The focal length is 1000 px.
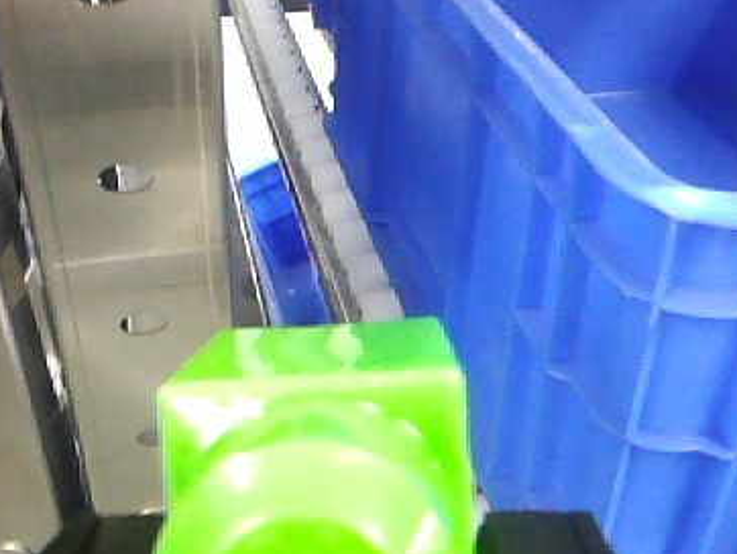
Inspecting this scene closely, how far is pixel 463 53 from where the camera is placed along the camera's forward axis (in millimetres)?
343

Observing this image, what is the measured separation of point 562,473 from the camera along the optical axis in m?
0.31

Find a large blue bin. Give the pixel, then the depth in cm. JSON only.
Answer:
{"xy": [707, 239], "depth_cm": 23.5}

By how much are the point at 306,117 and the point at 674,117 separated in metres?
0.24

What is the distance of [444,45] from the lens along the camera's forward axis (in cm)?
36.1

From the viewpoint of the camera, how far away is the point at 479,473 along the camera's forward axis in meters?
0.38

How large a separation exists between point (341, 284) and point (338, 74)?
128 mm

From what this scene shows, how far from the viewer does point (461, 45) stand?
1.119ft

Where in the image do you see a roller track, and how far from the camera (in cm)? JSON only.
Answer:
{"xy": [298, 115], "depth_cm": 59.0}

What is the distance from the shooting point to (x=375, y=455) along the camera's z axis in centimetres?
8.9

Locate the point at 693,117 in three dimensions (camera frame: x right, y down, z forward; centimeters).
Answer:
(20.5, -10.2, 65.7)

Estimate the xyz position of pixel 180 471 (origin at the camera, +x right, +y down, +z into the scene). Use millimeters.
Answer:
(-17, 18, 92)

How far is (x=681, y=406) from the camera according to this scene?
0.27m

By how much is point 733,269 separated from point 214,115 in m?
0.13

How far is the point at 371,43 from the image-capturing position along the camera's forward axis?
480mm

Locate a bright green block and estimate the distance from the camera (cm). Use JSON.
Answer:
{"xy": [310, 440], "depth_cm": 9.0}

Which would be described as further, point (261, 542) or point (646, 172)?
point (646, 172)

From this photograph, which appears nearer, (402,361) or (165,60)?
(402,361)

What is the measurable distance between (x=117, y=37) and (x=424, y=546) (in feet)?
0.53
